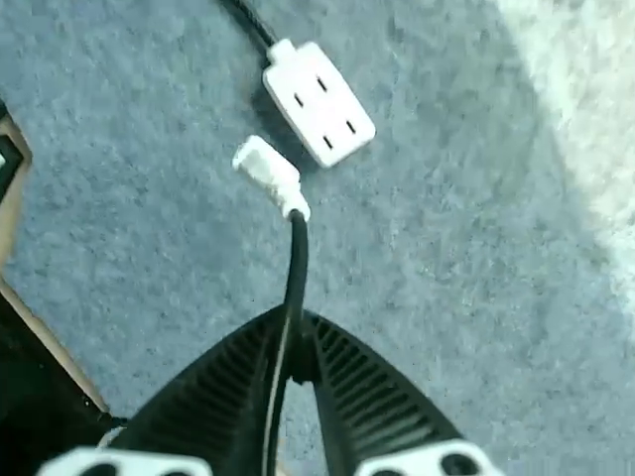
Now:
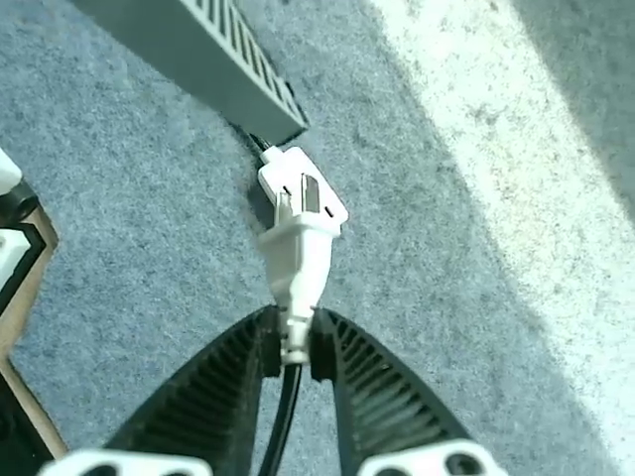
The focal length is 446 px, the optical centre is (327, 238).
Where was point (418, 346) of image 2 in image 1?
[453, 278]
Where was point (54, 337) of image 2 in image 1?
[43, 256]
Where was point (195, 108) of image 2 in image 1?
out of view
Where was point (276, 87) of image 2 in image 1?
out of view
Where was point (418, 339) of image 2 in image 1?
[453, 271]
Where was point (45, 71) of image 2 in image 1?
out of view
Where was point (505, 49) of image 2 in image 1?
out of view
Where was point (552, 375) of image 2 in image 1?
[609, 312]
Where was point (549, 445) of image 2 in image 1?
[590, 386]
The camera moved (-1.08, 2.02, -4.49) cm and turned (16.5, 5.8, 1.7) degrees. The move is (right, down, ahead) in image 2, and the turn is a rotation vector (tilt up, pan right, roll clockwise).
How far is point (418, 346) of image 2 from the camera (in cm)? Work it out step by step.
Same point in image 1: (453, 278)
Lens distortion: small
Without the rotation = (453, 278) rotated by (-16.5, -5.8, -1.7) degrees = (415, 409)
Parallax in y = 409 - 346 = 63 px
Pixels from centre = 409 - 238 = 171 px
Depth = (focal length × move down - pixels from centre × move ahead) / parallax = (446 × 2.02 - 171 × (-4.49)) / 63 = (900.92 - (-767.79)) / 63 = 1668.71 / 63 = 26.5 cm
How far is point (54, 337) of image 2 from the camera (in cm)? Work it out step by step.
Same point in image 1: (43, 256)
Lens distortion: small
Without the rotation = (43, 256) rotated by (-16.5, -5.8, -1.7) degrees = (-43, 408)
Parallax in x = -43 - 54 = -97 px
Pixels from centre = -43 - 327 = -370 px
Depth = (focal length × move right - pixels from centre × move ahead) / parallax = (446 × (-1.08) - (-370) × (-4.49)) / (-97) = (-481.68 - 1661.3) / (-97) = -2142.98 / (-97) = 22.1 cm
